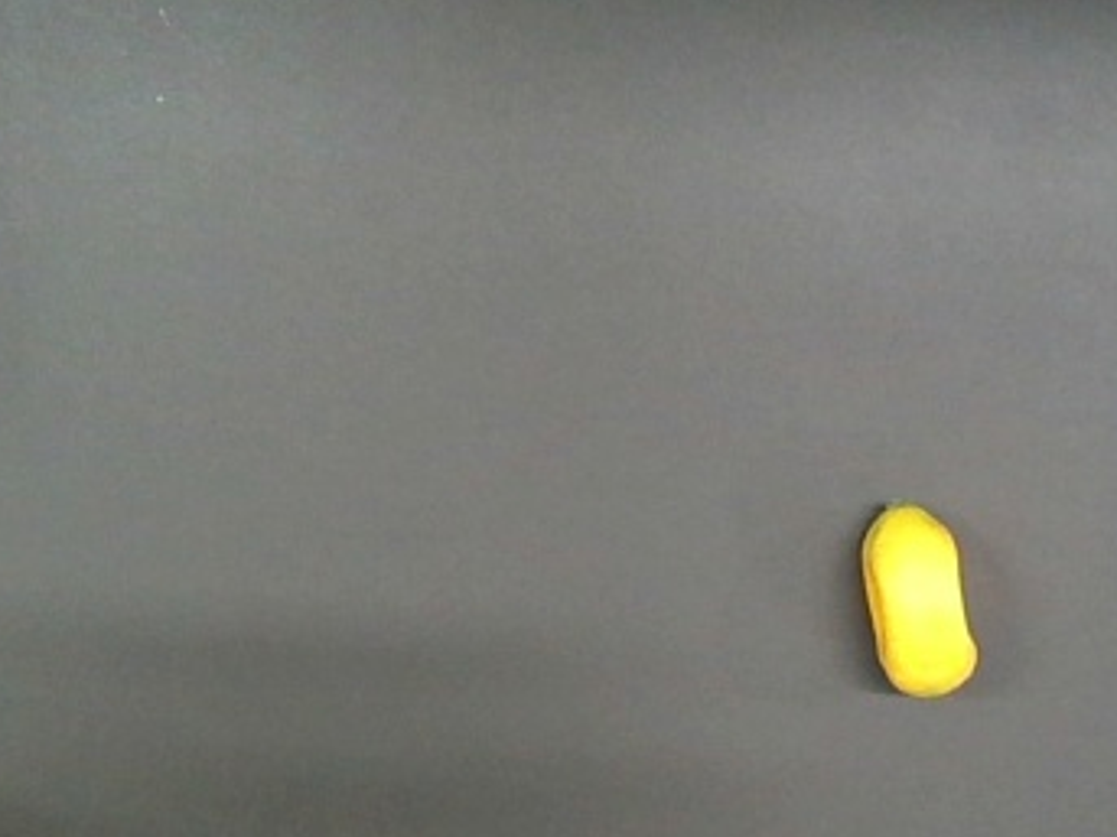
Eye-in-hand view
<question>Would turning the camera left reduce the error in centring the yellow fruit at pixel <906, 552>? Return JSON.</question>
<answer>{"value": "no"}</answer>
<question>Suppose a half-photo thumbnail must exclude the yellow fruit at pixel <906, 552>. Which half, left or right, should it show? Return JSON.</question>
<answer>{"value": "left"}</answer>
